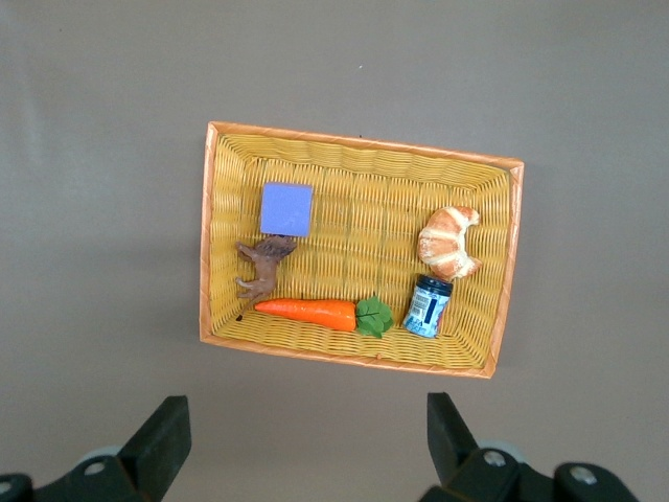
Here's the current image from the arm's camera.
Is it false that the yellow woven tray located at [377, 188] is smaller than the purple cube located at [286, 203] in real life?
yes
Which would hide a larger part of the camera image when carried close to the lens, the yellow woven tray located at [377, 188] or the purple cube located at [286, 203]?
the yellow woven tray
